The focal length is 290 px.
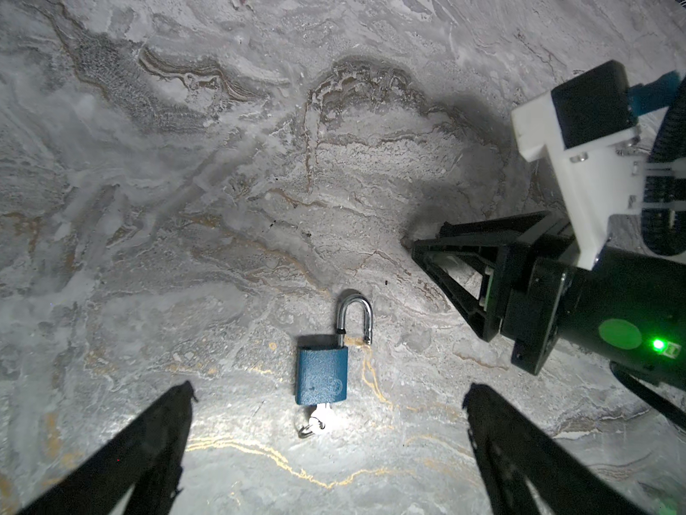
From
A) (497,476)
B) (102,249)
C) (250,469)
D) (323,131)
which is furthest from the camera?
(323,131)

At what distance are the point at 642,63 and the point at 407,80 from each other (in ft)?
1.389

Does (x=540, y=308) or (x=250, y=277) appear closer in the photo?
(x=540, y=308)

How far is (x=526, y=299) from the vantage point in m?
0.161

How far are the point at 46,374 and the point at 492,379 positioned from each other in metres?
0.334

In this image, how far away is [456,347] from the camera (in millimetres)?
269

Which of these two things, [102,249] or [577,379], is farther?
[577,379]

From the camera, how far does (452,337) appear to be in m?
0.268

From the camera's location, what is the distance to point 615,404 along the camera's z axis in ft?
1.130

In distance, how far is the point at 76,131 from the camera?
169 mm

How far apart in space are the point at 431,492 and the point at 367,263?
0.184m

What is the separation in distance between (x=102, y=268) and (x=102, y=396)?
2.78 inches

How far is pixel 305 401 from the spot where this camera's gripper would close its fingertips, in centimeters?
11.7

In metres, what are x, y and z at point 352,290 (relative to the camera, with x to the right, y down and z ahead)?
(0.007, 0.024, 0.234)

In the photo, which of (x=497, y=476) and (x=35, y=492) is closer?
(x=497, y=476)

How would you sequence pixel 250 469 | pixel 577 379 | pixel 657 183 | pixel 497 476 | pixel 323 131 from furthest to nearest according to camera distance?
1. pixel 577 379
2. pixel 323 131
3. pixel 250 469
4. pixel 657 183
5. pixel 497 476

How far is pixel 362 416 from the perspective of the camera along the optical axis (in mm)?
231

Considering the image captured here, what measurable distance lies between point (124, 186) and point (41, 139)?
0.163 ft

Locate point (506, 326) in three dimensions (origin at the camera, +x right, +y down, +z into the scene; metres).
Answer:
(0.095, 0.037, 0.174)

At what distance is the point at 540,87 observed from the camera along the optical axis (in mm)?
334

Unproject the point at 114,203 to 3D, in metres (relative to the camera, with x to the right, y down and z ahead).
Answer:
(-0.145, -0.032, 0.175)

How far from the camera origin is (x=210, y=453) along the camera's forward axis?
0.190 meters

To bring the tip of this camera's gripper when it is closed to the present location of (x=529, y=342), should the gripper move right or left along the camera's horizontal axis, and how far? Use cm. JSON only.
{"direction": "right", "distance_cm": 10.7}

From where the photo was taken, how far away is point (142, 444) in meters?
0.073

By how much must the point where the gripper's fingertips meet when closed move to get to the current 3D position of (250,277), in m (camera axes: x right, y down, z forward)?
(-0.062, -0.033, 0.108)

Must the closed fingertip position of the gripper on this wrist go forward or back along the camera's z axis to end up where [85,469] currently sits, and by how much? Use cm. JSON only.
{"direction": "back", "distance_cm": 3.4}

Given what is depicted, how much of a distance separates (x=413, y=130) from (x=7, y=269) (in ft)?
0.986
